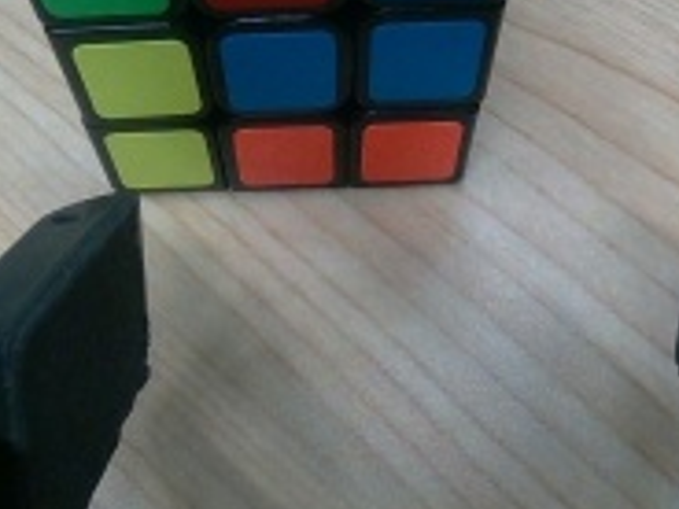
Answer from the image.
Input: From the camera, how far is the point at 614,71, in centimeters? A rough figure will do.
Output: approximately 14 cm
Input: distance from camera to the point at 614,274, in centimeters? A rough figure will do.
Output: approximately 12 cm
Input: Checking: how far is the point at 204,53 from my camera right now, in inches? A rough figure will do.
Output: approximately 3 in
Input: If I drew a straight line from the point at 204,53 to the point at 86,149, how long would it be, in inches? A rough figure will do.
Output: approximately 2 in
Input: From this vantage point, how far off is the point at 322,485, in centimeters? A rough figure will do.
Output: approximately 10 cm
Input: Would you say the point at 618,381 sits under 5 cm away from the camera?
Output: no
